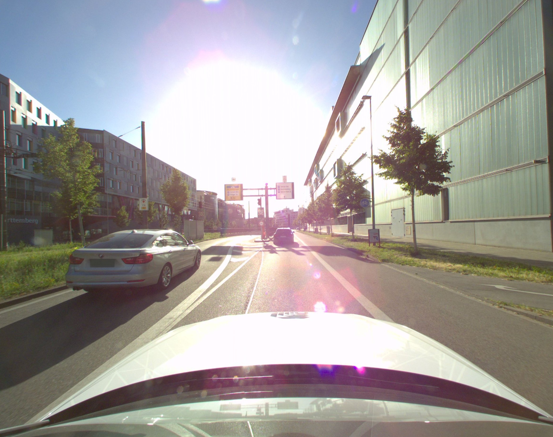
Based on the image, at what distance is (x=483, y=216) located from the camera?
12.2m

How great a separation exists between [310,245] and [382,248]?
637 cm

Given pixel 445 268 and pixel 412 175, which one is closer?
pixel 445 268

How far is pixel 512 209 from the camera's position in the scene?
10701 mm

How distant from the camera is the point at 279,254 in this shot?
12.6m

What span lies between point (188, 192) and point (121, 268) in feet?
61.8

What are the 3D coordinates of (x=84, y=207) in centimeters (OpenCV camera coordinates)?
(-1878, -107, 2340)

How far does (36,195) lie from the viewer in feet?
151

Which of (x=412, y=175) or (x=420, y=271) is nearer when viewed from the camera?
(x=420, y=271)

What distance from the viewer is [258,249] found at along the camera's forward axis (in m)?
15.5

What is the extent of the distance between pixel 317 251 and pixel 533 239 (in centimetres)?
989

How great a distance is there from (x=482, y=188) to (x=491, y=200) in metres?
0.92

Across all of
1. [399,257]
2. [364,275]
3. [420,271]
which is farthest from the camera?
[399,257]

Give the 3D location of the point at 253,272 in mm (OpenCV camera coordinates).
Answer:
(-802, 1832, 7864)

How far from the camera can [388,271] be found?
24.7ft

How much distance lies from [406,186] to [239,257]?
8.52 m

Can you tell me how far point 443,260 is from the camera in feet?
28.0

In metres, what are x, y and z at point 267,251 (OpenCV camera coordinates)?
(-0.51, 2.00, 14.08)

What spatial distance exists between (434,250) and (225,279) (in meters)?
10.2

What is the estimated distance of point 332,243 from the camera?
19981 millimetres

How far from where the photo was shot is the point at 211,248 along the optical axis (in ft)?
54.2

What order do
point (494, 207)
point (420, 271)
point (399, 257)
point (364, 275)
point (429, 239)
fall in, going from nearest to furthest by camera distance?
point (364, 275) → point (420, 271) → point (399, 257) → point (494, 207) → point (429, 239)

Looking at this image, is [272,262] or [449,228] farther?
[449,228]
